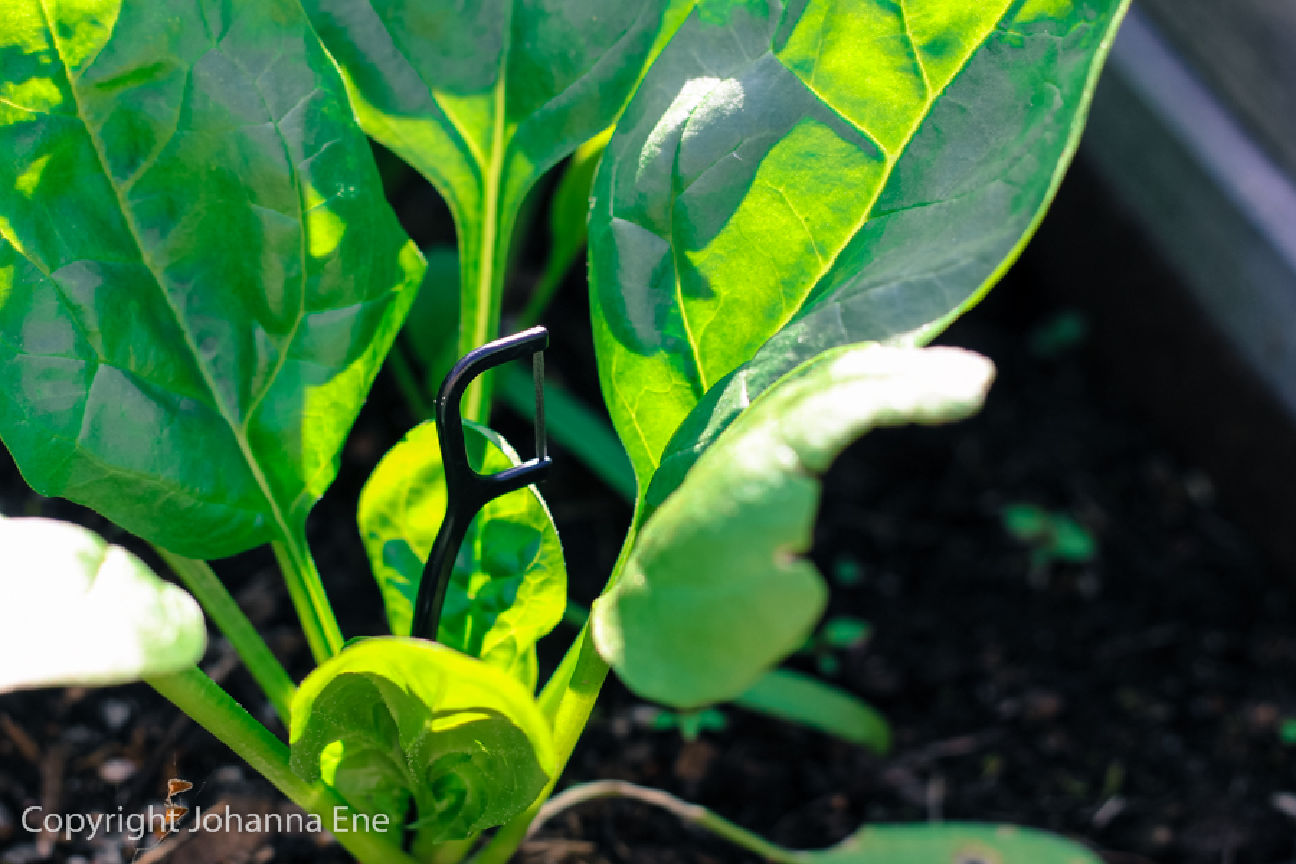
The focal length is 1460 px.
Which is at less depth: pixel (961, 137) or the plant stalk seen at (235, 630)?
pixel (961, 137)
Next, the distance between the black plastic loop seen at (465, 477) and the plant stalk seen at (235, 630). Report lengths in centimeters. Just the number.
5.7
Work out how far pixel (280, 219) is from pixel (961, 137). Report lengths in centimeters. Just the number.
10.4
What's the distance to the black plastic loop seen at (465, 477) from the camera position? Report lengths in centimeters. Just the number.
21.0
